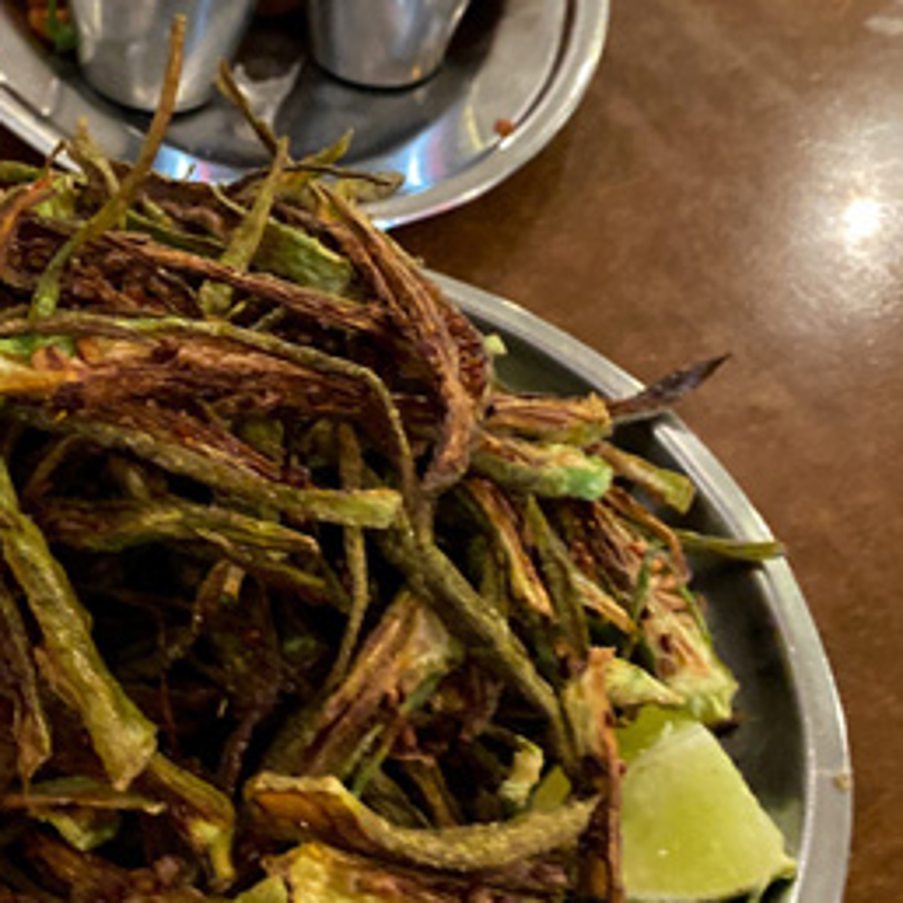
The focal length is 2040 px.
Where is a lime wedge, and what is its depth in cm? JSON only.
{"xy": [691, 817], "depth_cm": 35.5}
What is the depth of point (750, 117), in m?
0.568
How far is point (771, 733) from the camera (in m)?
0.388
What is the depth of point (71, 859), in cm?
33.3
